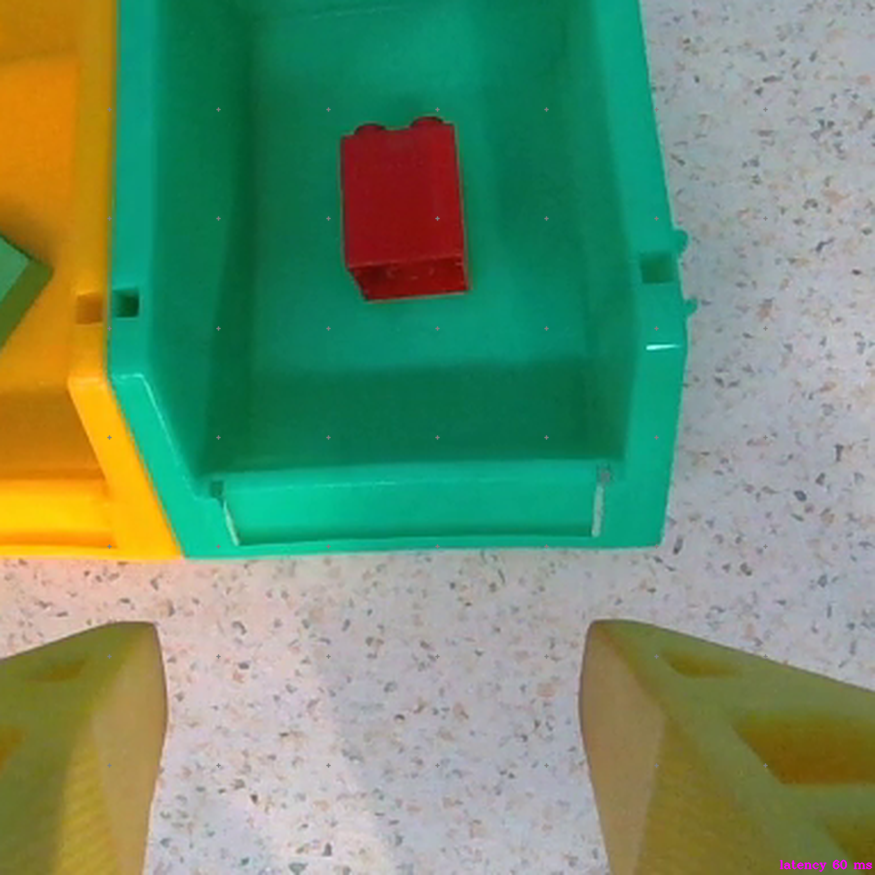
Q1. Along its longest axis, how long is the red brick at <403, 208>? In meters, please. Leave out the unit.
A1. 0.048

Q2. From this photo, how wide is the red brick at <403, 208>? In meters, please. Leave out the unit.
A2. 0.031

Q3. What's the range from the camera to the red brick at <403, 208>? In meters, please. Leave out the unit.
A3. 0.237

